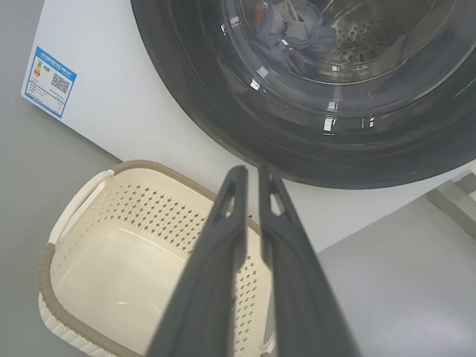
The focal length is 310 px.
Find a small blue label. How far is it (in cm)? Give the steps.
Location: (50, 79)
Opposite edges: (28, 74), (70, 90)
Apparent size = √((70 − 28)² + (90 − 74)²) = 45 px
True size ≈ 7.2 cm
Distance = focal length × true size / apparent size = 310 × 7.2 / 45 = 49.6 cm
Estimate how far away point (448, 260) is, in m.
1.23
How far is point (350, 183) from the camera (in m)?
0.44
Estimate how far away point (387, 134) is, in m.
0.40
